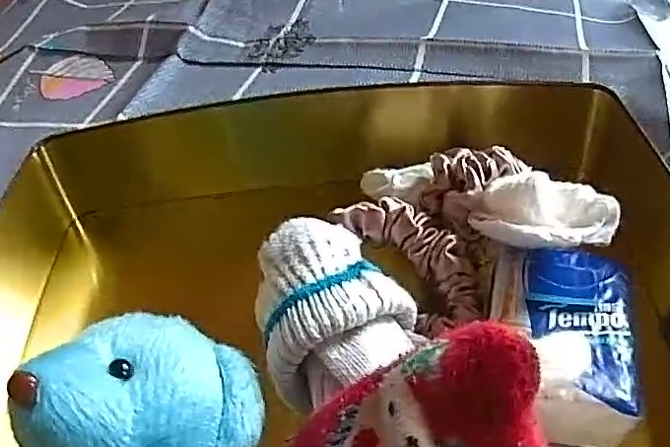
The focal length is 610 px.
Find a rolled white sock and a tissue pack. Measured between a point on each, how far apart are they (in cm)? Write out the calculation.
Rolled white sock: pixel (328, 313), depth ~ 18.7 cm
Tissue pack: pixel (584, 333), depth ~ 19.5 cm
Gap across the image ~ 8.5 cm
Depth gap = 19.5 - 18.7 = 0.8 cm
Total distance = sqrt(gap across the image**2 + depth gap**2) = sqrt(8.5**2 + 0.8**2) = 8.5 cm
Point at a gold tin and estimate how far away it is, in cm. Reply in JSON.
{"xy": [72, 244], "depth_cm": 28.3}
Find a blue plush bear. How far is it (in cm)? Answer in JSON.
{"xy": [136, 402], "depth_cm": 15.6}
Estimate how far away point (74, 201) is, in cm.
28.5
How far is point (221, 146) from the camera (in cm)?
27.5
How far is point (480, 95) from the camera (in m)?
0.263
